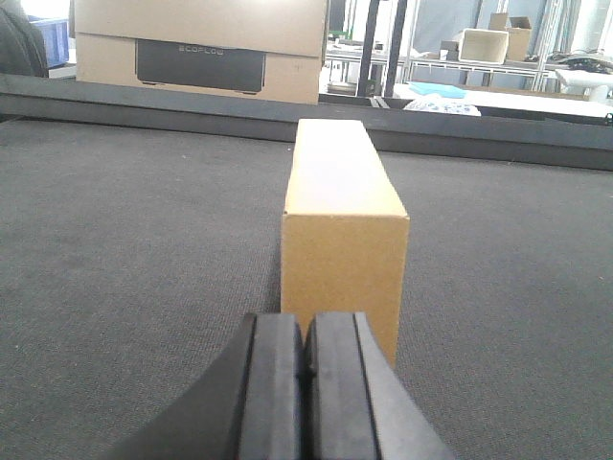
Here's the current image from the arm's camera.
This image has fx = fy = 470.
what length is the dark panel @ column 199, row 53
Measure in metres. 0.256 metres end to end.
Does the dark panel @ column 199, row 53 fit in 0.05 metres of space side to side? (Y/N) N.
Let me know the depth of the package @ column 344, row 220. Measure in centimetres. Estimated at 20.9 centimetres.
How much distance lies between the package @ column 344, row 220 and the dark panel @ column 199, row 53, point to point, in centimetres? It comes to 81.6 centimetres.
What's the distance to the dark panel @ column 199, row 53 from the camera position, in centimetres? 93.4 centimetres, roughly.
